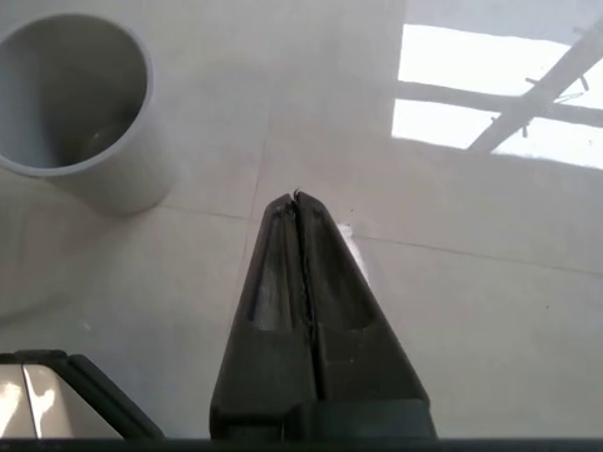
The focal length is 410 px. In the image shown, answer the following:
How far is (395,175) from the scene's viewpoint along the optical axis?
29.00 inches

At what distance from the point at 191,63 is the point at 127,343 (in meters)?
0.501

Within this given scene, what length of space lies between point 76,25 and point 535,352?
839 mm

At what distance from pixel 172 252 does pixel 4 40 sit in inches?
14.54

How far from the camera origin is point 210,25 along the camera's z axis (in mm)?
756

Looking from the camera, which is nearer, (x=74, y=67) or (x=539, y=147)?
(x=74, y=67)

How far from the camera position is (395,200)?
0.723m

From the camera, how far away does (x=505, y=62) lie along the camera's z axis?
2.659 feet

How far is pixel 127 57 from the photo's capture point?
54.8 centimetres

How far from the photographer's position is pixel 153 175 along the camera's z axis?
1.911ft

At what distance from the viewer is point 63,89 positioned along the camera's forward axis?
595 mm

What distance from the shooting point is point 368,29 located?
2.614 feet

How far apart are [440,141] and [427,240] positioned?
0.612 ft

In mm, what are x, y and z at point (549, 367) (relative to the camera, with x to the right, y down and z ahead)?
(394, 225, 684)

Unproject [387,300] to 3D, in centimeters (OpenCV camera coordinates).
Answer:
(13.8, 12.0, 67.6)

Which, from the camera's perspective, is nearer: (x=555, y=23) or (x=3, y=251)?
(x=3, y=251)

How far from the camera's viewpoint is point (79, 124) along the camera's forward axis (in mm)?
667

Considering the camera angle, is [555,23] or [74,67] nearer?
[74,67]

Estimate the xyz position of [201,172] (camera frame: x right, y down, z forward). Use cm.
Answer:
(-17.2, -9.3, 69.5)

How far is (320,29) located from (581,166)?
0.536 meters

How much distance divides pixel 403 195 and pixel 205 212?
0.342m
